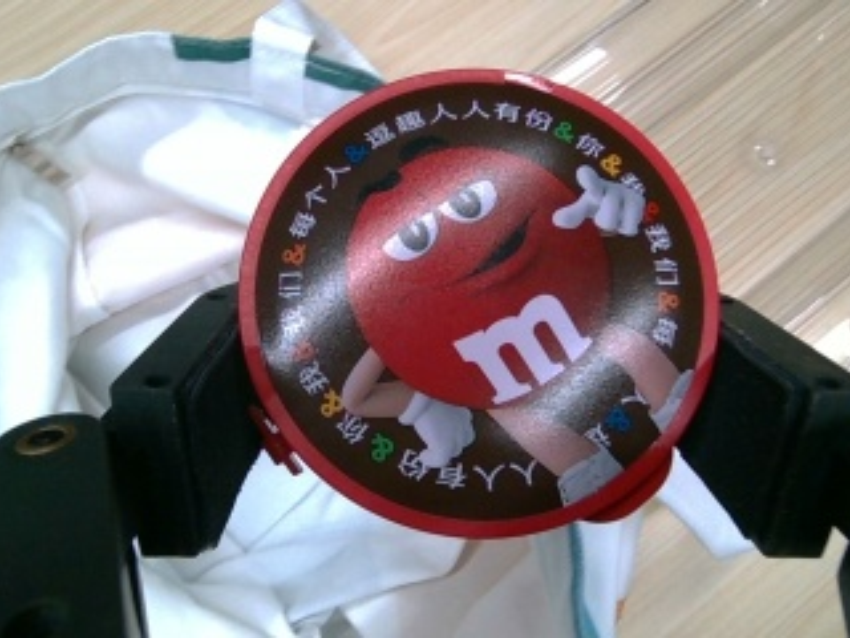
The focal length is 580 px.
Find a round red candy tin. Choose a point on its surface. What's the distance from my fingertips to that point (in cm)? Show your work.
Where the fingertips would meet: pixel (476, 329), depth ≈ 11.2 cm
Round red candy tin: pixel (476, 285), depth ≈ 8.4 cm
Forward = object depth - fingertip depth = 8.4 - 11.2 = -2.8 cm
Right of the fingertips ≈ -0.2 cm
Down from the fingertips ≈ -0.7 cm
Straight-line distance = √(forward² + right² + down²) = √((-2.8)² + (-0.2)² + (-0.7)²) = 2.9 cm
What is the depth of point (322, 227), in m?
0.084
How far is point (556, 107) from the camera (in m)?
0.085
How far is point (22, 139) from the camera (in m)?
0.245
